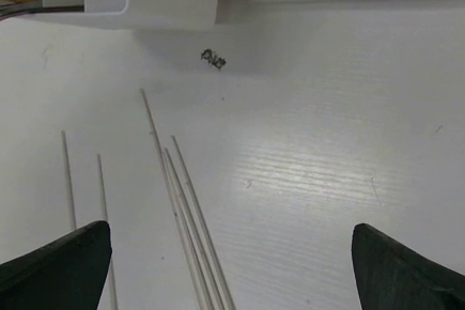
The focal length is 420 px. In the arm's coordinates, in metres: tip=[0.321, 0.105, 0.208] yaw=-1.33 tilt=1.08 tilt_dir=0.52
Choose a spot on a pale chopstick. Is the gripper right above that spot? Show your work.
Pale chopstick: pixel (104, 202)
Going straight down, the gripper lands at: (358, 233)
Gap right in the image ~ -0.261 m
Gap up in the image ~ 0.033 m
Image right, in the arm's axes = (cos(yaw), sin(yaw)) = (cos(-1.33), sin(-1.33)) = (0.238, -0.971)
Image up, in the arm's axes = (-sin(yaw), cos(yaw)) = (0.971, 0.238)
Move = gap right * image right + gap up * image up = -0.261 * (0.238, -0.971) + 0.033 * (0.971, 0.238) = (-0.030, 0.261) m
New position = tip + move = (0.321, 0.105) + (-0.030, 0.261) = (0.291, 0.366) m
Distance to move = sqrt((-0.030)**2 + 0.261**2) = 0.263 m
Lined up (within 0.02 m)? 0.263 >= 0.02, so no
